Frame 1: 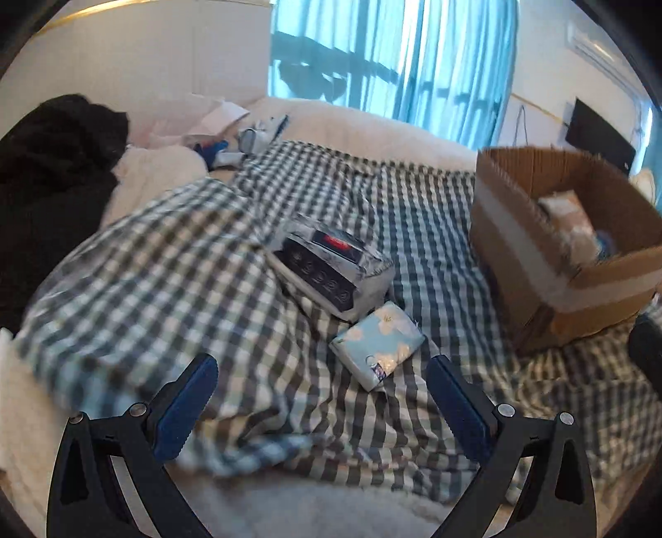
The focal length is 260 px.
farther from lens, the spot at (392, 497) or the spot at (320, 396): The spot at (320, 396).
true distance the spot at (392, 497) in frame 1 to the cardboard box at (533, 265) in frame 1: 22 cm.
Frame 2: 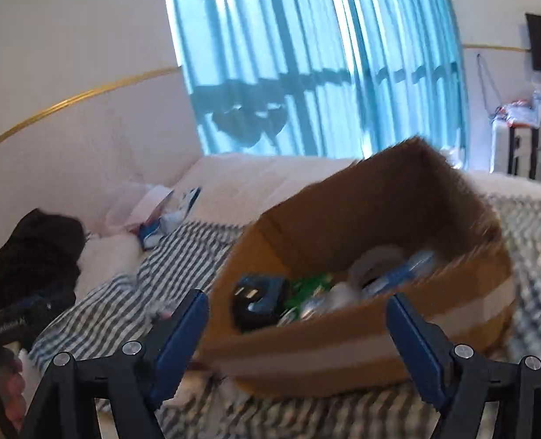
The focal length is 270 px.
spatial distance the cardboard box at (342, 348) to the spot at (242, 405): 20 cm.
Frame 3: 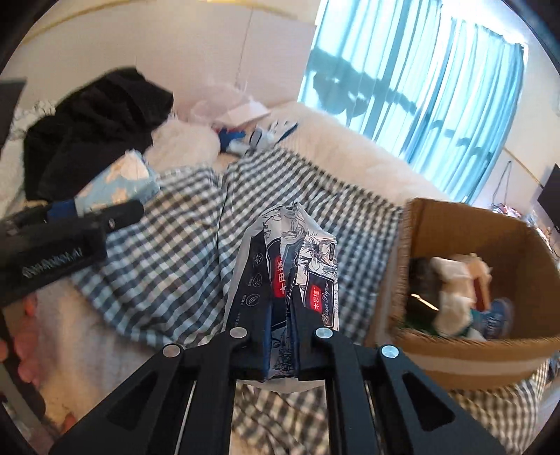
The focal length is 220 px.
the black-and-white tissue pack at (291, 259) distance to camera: 12 cm.
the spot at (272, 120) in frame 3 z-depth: 67 cm.
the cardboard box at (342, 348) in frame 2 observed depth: 17 cm.
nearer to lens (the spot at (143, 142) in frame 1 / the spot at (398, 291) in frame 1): The spot at (398, 291) in frame 1.
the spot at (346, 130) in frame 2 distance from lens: 206 cm.
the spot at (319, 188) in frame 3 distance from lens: 47 cm.
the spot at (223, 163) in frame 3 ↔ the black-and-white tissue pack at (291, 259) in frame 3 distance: 47 cm.
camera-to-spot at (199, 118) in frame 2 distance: 117 cm.
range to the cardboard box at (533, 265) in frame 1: 16 cm.
